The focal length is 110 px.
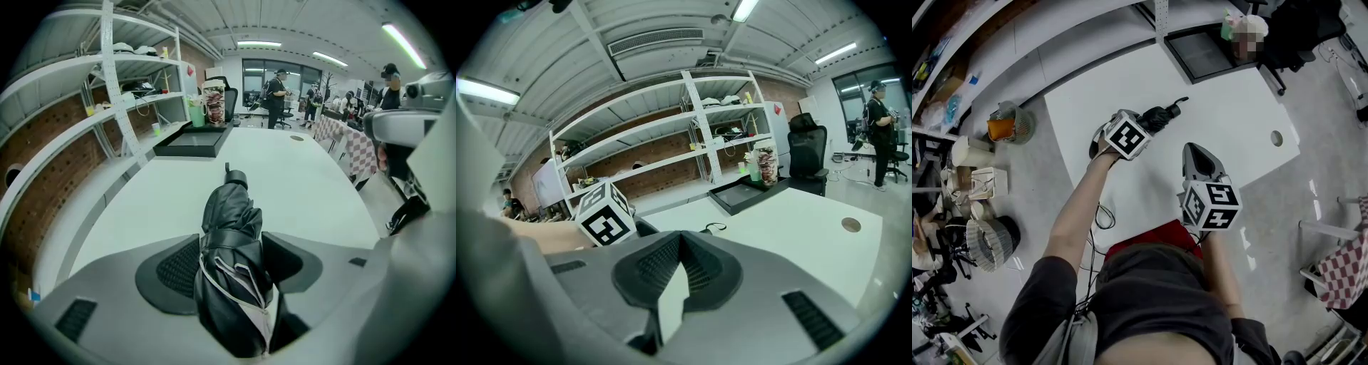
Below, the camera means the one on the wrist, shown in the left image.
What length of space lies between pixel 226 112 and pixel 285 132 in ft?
3.549

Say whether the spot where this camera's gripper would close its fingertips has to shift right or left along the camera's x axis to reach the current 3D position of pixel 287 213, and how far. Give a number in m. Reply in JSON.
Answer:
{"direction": "right", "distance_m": 0.086}

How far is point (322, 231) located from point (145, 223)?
29.4cm

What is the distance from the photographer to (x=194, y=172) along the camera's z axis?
0.245 m

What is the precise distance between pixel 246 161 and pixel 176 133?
34.1cm

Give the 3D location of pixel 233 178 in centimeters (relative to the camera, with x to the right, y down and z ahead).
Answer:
(0.7, -0.3, 16.6)

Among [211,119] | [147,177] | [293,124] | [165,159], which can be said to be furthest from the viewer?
[293,124]

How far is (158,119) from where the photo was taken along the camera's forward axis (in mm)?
1443

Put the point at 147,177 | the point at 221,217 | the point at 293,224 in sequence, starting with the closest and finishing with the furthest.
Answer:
the point at 221,217 < the point at 293,224 < the point at 147,177

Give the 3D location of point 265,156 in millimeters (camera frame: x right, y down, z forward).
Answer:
(100, -68, 288)

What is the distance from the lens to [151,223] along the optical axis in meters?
0.154

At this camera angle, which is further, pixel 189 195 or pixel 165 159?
pixel 165 159

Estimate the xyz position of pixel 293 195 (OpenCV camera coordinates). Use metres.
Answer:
(0.121, 0.029, 0.185)

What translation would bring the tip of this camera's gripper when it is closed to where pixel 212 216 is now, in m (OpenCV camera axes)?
(-0.028, -0.012, 0.008)

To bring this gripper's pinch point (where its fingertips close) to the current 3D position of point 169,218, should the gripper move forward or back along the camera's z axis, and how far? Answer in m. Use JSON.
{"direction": "forward", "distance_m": 0.051}

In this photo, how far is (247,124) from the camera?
11.181ft

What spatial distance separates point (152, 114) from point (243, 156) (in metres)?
1.927

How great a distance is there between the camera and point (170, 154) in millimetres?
307

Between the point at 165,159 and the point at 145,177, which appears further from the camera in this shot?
the point at 165,159

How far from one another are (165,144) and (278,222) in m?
0.424

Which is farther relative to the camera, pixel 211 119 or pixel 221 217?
pixel 211 119

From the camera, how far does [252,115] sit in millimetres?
4309

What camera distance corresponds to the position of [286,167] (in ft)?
0.815

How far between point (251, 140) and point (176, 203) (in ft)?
1.040

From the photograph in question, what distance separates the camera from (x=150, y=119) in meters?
1.326

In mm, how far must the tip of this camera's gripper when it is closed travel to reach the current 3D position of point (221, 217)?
22

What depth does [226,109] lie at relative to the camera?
122.6cm
